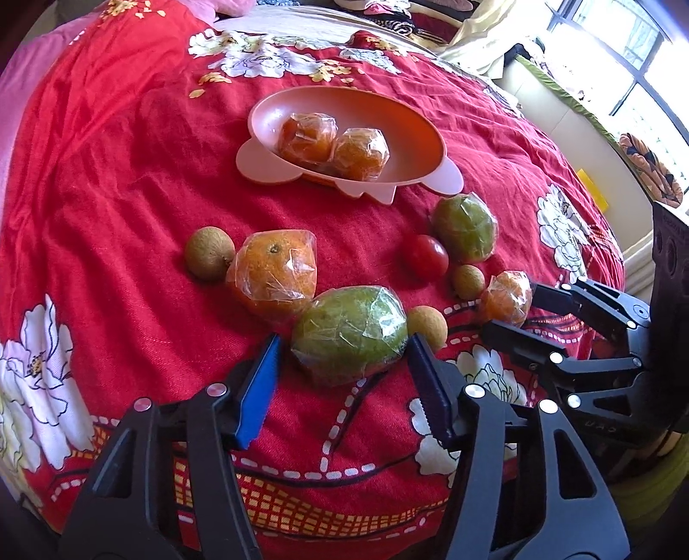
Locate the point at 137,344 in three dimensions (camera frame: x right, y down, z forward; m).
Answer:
(-0.089, 0.030, 0.086)

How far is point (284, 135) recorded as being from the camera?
0.152 m

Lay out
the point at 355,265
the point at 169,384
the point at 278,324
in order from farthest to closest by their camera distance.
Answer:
the point at 355,265 > the point at 278,324 > the point at 169,384

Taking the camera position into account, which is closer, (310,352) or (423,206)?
(310,352)

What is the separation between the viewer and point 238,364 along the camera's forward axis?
9.0 centimetres

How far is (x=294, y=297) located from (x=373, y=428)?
2.72 inches

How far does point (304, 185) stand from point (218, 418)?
0.137 meters

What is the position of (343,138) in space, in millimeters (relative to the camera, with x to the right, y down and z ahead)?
(0, -93, 163)

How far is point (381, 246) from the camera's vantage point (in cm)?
15.7

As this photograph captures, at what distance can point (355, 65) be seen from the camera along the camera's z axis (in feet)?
0.896

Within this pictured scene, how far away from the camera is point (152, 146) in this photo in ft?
0.488

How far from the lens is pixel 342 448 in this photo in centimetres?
9.8

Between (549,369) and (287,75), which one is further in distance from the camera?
(287,75)

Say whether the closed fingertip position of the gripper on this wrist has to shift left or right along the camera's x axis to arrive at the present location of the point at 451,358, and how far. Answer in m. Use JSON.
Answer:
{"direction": "right", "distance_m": 0.060}

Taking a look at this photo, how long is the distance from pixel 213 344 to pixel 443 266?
13.1cm

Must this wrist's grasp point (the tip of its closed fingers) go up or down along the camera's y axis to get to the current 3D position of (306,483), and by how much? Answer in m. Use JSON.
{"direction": "down", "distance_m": 0.052}

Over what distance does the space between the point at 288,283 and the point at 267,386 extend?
0.042 m

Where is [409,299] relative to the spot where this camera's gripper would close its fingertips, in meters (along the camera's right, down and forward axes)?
(0.038, -0.021, 0.018)

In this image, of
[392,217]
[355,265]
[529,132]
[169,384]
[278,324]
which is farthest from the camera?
[529,132]

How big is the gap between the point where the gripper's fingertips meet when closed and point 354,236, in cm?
6.2

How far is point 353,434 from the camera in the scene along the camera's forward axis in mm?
103

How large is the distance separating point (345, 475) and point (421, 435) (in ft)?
0.137

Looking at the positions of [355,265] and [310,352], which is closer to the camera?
[310,352]

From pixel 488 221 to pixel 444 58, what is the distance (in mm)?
1690

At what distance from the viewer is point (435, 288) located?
158 millimetres

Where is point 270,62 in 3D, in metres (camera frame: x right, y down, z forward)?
(-0.092, -0.264, 0.241)

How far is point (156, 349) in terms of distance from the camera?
8.9cm
